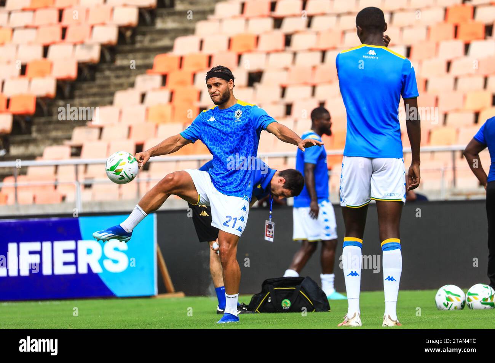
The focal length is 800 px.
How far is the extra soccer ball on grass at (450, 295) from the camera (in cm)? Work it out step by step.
Endpoints: (434, 298), (465, 298)
Actual size ≈ 29.5 cm
Size in the image = 465 - 434 = 31 px
Depth = focal length · actual size / size in the image = 800 · 29.5 / 31 = 761.3 cm
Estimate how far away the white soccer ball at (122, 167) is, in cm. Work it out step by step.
Endpoints: (105, 167), (139, 167)
Actual size ≈ 28.6 cm
Size in the image = 139 - 105 = 34 px
Depth = focal length · actual size / size in the image = 800 · 28.6 / 34 = 672.9 cm
